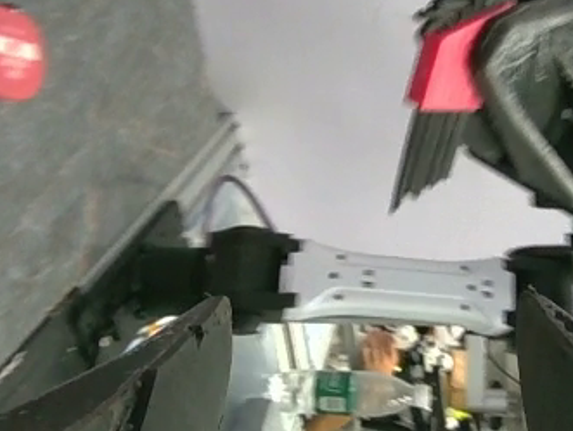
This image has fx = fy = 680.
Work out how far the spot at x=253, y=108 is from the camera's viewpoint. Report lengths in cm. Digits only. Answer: 86.6
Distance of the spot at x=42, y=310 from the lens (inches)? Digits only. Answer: 20.4
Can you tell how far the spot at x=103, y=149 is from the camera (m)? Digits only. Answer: 0.594
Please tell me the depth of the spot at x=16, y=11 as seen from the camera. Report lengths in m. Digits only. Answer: 0.466
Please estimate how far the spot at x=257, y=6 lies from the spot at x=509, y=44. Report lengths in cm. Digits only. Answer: 67.9
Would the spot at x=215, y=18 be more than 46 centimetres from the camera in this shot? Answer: Yep
